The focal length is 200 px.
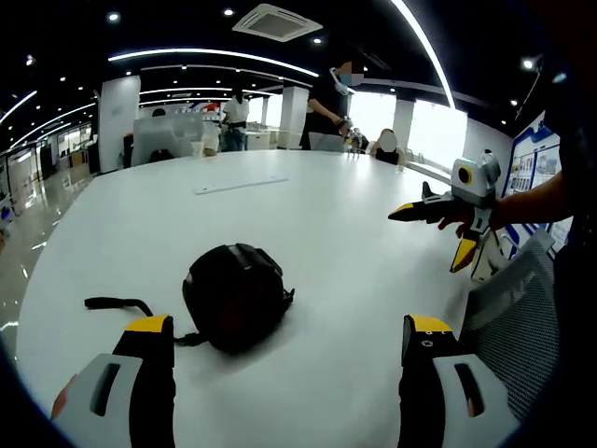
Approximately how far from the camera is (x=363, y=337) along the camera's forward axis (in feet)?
0.60

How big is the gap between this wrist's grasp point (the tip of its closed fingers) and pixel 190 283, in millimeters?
88

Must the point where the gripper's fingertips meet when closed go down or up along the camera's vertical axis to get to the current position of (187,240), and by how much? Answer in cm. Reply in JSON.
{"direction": "up", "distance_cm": 3.7}

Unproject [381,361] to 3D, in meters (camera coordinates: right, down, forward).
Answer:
(0.092, 0.140, 0.156)

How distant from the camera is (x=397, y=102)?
4481 millimetres

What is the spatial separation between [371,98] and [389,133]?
15.410 feet

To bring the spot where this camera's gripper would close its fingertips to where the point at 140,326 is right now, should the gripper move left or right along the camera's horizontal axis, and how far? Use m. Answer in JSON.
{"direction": "left", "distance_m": 0.085}

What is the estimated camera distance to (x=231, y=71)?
4234 millimetres

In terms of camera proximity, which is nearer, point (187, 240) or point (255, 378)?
point (255, 378)

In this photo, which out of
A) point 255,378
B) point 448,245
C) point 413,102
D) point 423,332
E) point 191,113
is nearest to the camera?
point 423,332

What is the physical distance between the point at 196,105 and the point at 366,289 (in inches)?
272.60

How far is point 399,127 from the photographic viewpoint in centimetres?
472.9

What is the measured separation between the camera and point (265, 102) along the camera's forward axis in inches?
231.01

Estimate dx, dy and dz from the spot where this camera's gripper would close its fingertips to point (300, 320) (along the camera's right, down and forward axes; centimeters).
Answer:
(0.3, 4.4, 8.5)

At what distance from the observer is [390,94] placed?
14.931 ft

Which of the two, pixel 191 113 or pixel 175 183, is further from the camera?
pixel 191 113

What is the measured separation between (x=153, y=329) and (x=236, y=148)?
3018mm

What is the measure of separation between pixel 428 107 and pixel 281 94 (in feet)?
15.72

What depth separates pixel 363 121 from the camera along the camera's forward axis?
5510mm

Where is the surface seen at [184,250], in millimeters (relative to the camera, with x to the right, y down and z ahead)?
(-172, 36, 272)

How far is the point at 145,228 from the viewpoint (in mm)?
305

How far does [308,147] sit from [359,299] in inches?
60.14

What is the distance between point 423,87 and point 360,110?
2432 millimetres

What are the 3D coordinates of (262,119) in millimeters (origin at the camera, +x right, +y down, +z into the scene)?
(-1112, -3780, 6078)

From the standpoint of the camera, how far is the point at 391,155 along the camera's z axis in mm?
1739

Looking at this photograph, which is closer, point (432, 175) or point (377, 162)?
point (377, 162)

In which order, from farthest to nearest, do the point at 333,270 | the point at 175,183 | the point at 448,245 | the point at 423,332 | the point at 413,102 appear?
the point at 413,102, the point at 175,183, the point at 448,245, the point at 333,270, the point at 423,332
